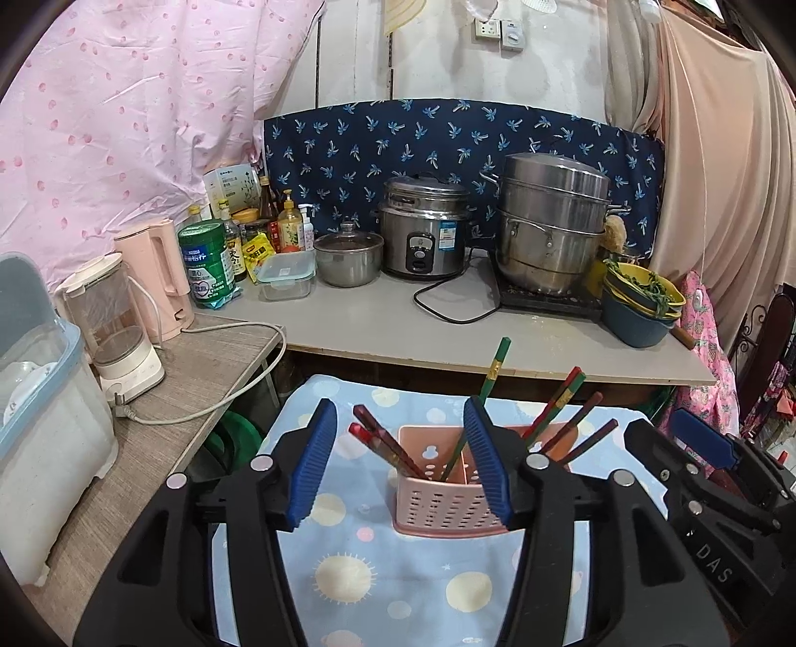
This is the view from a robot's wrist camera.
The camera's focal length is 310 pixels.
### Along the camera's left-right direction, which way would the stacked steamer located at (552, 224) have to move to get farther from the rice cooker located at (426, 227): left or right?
right

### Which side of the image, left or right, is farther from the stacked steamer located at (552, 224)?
left

